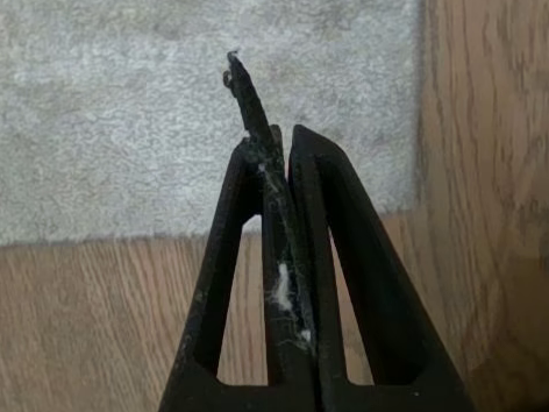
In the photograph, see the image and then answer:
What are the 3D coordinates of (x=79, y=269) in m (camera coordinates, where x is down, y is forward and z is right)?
(0.044, 0.522, -0.138)

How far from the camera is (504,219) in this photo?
1.711 ft

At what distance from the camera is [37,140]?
469mm

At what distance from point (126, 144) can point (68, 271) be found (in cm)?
11.2

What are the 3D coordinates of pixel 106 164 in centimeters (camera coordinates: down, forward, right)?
(-2.7, 47.6, -10.8)

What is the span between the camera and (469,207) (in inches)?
20.35

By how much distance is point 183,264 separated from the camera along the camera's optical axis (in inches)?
20.67

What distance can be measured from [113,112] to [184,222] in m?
0.085

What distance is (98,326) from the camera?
0.542m

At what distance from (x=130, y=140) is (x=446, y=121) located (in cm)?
20.1

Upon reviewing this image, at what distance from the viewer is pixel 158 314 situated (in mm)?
542

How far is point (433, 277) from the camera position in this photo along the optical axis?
1.767 ft

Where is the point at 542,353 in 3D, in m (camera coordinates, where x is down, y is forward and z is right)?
(0.107, 0.572, 0.195)

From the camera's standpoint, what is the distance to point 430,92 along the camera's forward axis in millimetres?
482

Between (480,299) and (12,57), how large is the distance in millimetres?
357

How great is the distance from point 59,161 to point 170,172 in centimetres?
7.1

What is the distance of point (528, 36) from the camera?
469 millimetres
